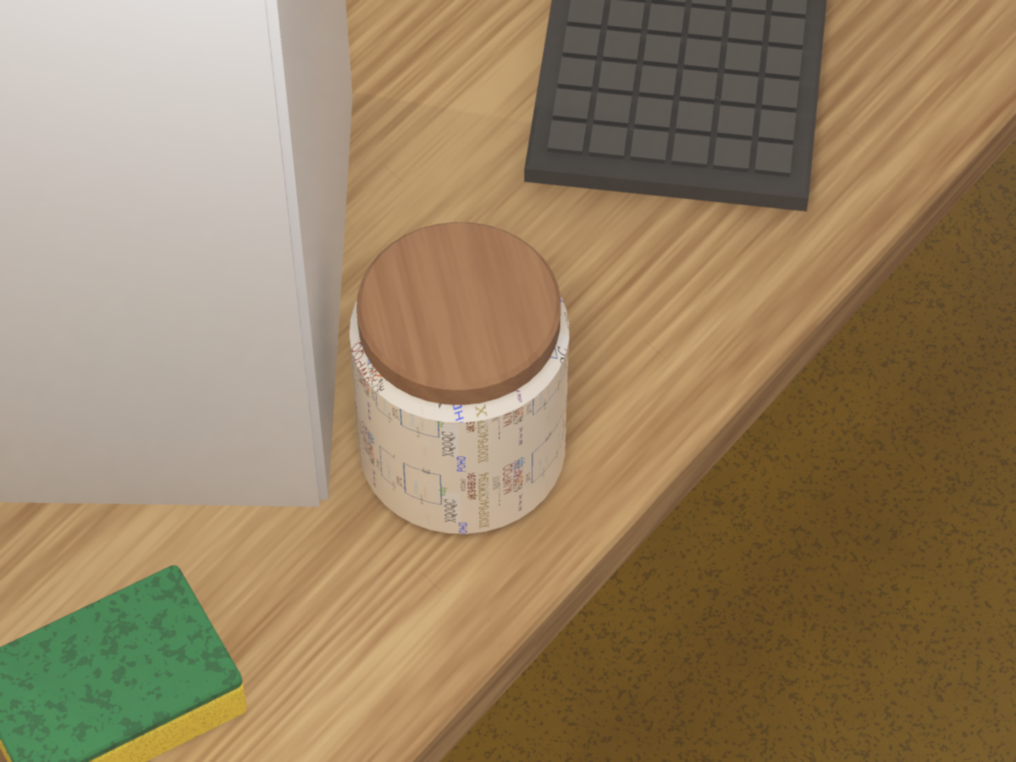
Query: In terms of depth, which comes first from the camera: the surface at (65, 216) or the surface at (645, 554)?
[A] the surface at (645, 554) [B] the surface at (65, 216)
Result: [B]
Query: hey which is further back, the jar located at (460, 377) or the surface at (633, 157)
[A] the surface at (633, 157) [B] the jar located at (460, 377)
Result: [A]
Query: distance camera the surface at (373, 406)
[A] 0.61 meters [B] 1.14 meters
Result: [B]
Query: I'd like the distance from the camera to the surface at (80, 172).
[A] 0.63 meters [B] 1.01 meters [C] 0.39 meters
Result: [B]
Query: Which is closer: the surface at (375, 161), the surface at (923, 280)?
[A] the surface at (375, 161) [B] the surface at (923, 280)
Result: [A]
